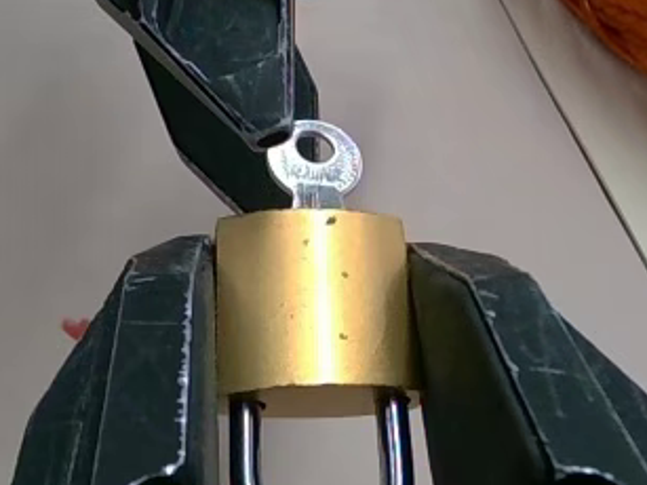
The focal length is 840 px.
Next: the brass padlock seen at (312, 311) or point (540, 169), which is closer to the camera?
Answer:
the brass padlock seen at (312, 311)
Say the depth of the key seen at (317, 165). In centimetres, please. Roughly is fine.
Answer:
11 centimetres
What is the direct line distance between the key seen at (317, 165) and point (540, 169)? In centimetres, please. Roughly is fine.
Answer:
24 centimetres
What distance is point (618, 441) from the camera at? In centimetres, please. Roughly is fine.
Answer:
7 centimetres
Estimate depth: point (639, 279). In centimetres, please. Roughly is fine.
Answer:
32 centimetres
